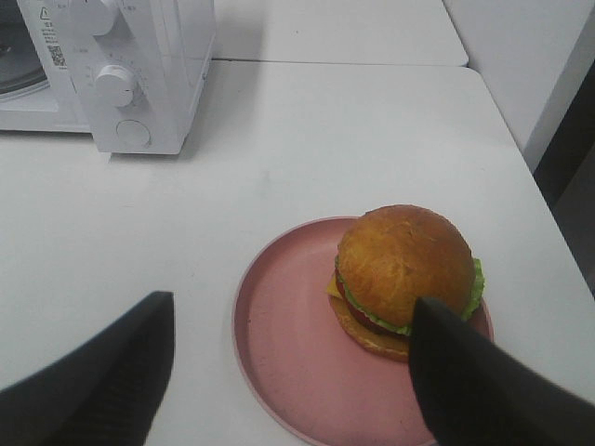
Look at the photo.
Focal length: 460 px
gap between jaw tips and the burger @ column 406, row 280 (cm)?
approximately 21.1 centimetres
